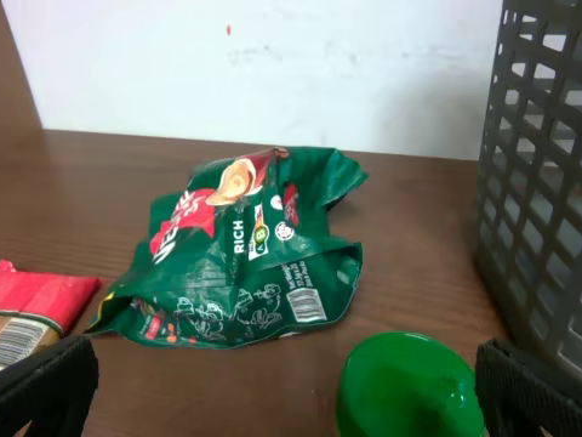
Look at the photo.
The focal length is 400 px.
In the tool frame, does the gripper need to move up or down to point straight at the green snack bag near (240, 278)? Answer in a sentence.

Shift down.

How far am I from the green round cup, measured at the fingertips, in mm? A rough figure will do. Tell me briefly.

Around 113 mm, I'd say.

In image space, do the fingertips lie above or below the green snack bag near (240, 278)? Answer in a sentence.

The fingertips appear below the green snack bag near (240, 278) in the shot.

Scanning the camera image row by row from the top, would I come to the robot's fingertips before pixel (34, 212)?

No.

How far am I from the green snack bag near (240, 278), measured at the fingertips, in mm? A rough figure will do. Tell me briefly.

Around 180 mm, I'd say.

